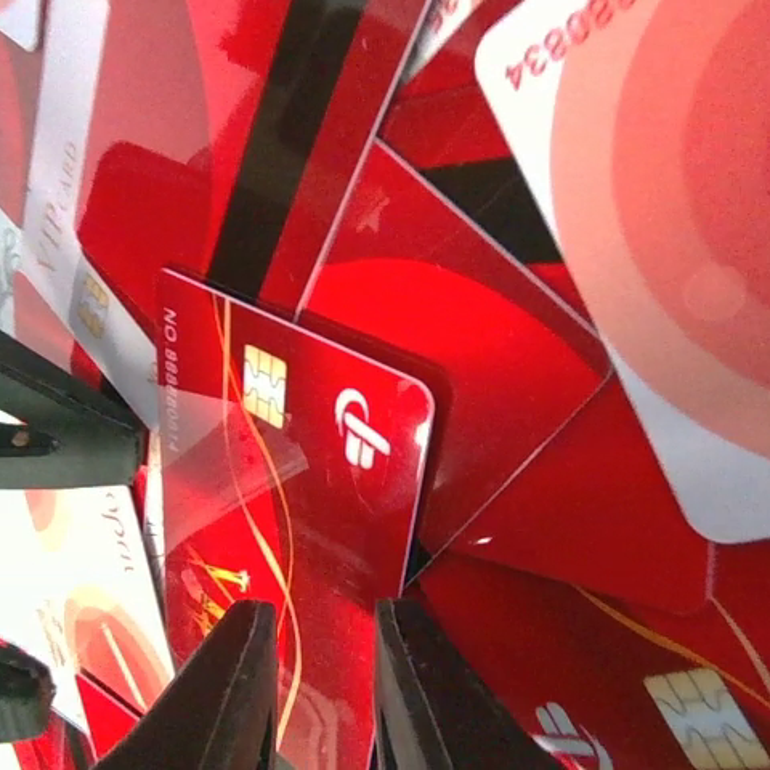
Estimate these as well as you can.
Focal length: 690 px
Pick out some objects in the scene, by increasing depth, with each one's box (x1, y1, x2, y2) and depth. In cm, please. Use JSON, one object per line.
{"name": "red chip card", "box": [159, 271, 435, 770], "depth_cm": 10.3}
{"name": "white and red card", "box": [26, 486, 173, 714], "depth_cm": 16.8}

